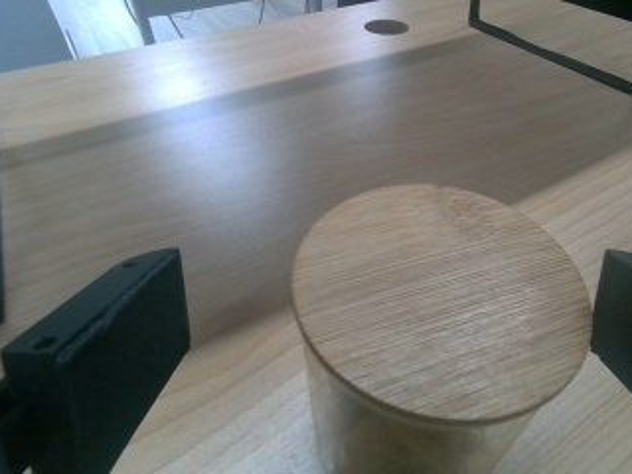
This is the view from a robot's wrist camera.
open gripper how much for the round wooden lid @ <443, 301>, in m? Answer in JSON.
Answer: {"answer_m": 0.062}
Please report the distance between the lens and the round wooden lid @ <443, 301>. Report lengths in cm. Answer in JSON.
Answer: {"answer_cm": 9.4}
